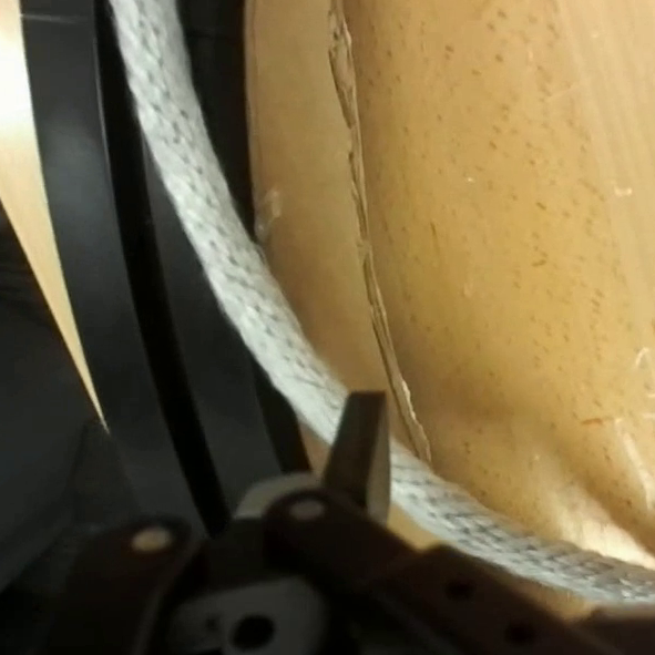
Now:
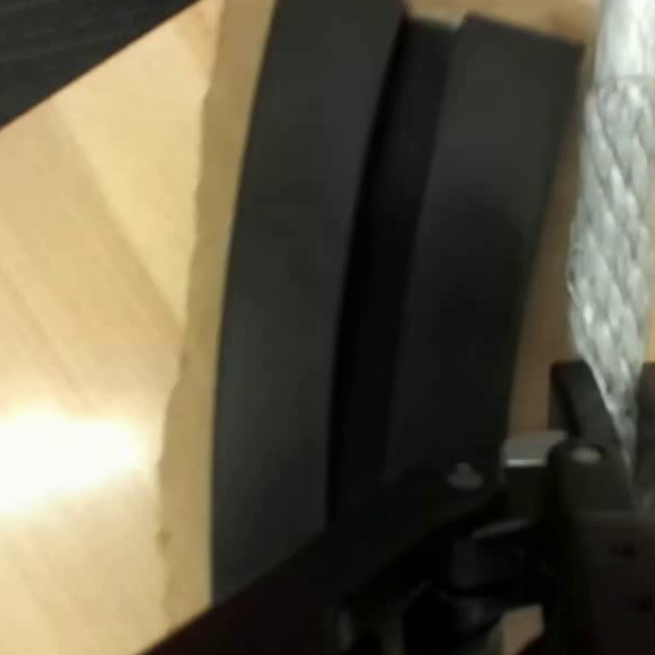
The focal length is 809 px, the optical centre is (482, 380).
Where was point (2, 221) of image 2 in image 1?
out of view
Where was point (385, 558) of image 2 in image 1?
on the gripper
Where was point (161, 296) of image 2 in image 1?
out of view
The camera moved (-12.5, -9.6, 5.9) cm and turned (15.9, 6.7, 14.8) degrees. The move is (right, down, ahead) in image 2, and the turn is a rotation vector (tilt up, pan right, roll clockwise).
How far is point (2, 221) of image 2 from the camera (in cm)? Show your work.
Same point in image 1: out of view, so can't triangulate
Depth ≈ 24.5 cm
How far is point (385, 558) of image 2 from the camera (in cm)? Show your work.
Same point in image 1: it moves with the camera, so can't triangulate
Depth ≈ 10.6 cm
